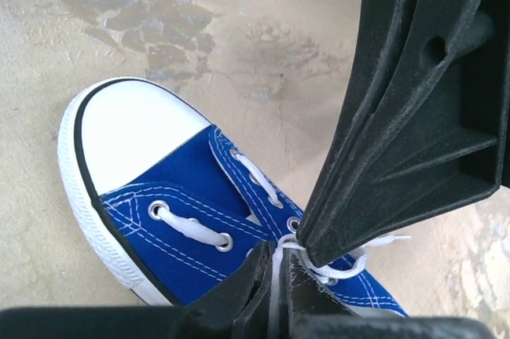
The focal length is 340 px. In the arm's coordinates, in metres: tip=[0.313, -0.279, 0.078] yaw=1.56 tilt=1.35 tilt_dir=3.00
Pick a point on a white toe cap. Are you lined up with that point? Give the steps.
White toe cap: at (140, 122)
Going straight down, the gripper lands at: (279, 248)
Error right in the picture ≈ -0.067 m
Error up in the picture ≈ 0.060 m
Picture right, in the arm's axes = (cos(yaw), sin(yaw)) = (cos(1.56), sin(1.56)) = (0.011, 1.000)
Picture up, in the arm's axes = (-sin(yaw), cos(yaw)) = (-1.000, 0.011)
Move = error right × picture right + error up × picture up = -0.067 × (0.011, 1.000) + 0.060 × (-1.000, 0.011) = (-0.061, -0.066) m
Goal = tip + move = (0.313, -0.279) + (-0.061, -0.066) = (0.252, -0.345) m
Distance to move = √((-0.061)² + (-0.066)²) = 0.090 m
Lined up (within 0.02 m)? 0.090 ≥ 0.02, so no
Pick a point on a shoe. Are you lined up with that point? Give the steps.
Shoe: at (177, 203)
Going straight down, the gripper lands at: (279, 248)
Error right in the picture ≈ -0.042 m
Error up in the picture ≈ 0.023 m
Picture right, in the arm's axes = (cos(yaw), sin(yaw)) = (cos(1.56), sin(1.56)) = (0.011, 1.000)
Picture up, in the arm's axes = (-sin(yaw), cos(yaw)) = (-1.000, 0.011)
Move = error right × picture right + error up × picture up = -0.042 × (0.011, 1.000) + 0.023 × (-1.000, 0.011) = (-0.023, -0.042) m
Goal = tip + move = (0.313, -0.279) + (-0.023, -0.042) = (0.290, -0.321) m
Distance to move = √((-0.023)² + (-0.042)²) = 0.048 m
Lined up (within 0.02 m)? 0.048 ≥ 0.02, so no
